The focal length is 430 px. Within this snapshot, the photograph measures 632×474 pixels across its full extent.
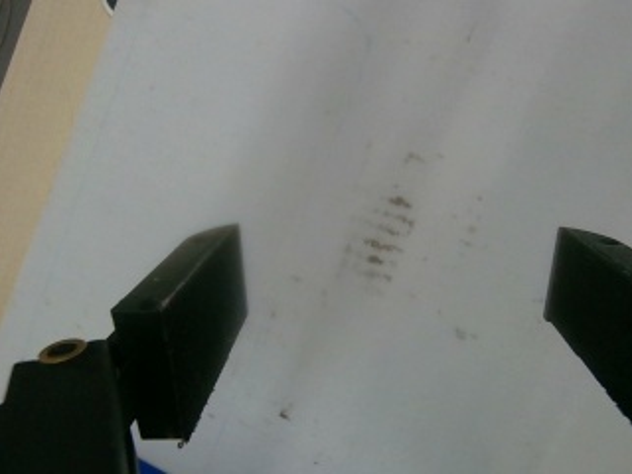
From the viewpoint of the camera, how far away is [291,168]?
32.1cm

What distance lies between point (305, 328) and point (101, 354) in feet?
0.846

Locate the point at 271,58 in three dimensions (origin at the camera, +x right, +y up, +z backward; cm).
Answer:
(-3.2, 13.4, -32.4)

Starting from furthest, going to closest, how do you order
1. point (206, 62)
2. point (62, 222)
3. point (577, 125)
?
point (62, 222) > point (206, 62) > point (577, 125)

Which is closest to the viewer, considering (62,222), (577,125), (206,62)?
(577,125)

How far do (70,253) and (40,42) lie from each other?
186 mm

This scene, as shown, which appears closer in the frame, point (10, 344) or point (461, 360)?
point (461, 360)

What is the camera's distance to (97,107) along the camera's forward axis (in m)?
0.353

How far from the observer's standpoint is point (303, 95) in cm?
31.9

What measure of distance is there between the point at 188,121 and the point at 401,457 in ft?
0.974

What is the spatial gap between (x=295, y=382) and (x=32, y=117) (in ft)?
1.036

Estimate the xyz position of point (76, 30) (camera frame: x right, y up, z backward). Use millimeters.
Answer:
(-201, 174, -379)

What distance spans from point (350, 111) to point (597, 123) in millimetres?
172

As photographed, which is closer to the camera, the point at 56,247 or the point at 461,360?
the point at 461,360

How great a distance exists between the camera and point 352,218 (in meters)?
0.312

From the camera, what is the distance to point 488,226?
29.2cm

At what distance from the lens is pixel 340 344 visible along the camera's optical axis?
1.031ft

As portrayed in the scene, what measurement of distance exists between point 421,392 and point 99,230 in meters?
0.277

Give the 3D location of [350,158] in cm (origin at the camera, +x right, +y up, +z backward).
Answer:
(2.6, 5.7, -31.2)

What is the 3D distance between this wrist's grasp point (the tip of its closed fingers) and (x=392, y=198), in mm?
200

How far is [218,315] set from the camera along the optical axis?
90 millimetres

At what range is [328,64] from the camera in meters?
0.315

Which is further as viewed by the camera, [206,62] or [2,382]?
[2,382]

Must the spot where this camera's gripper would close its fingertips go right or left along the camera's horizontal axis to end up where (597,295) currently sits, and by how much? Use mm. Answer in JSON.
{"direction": "right", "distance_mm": 36}

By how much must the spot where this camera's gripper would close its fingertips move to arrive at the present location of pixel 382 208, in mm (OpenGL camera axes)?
(29, 28, -195)

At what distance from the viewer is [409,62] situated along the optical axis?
0.993ft

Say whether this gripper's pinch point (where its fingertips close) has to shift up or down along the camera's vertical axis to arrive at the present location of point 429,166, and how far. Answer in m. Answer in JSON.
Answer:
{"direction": "up", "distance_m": 0.058}
